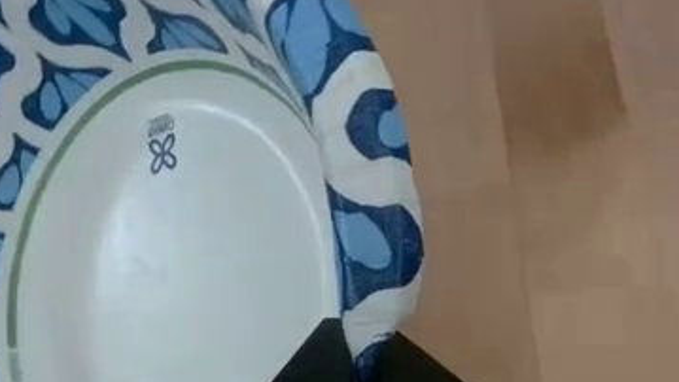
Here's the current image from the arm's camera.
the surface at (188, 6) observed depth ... 15.1 cm
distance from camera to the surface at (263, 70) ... 15.0 cm
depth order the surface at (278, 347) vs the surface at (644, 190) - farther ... the surface at (644, 190)
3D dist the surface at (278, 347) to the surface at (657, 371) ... 13.8 cm
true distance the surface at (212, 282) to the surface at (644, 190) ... 17.0 cm
